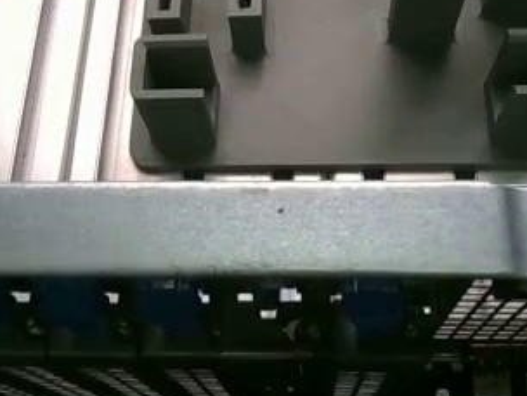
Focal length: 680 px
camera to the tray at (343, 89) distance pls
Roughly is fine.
about 32 cm
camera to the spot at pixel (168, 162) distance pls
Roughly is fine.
about 31 cm
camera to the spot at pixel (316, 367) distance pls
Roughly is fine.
about 15 cm
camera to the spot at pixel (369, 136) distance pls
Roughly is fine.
about 31 cm
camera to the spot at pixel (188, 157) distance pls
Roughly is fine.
about 31 cm
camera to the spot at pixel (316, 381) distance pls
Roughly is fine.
about 17 cm
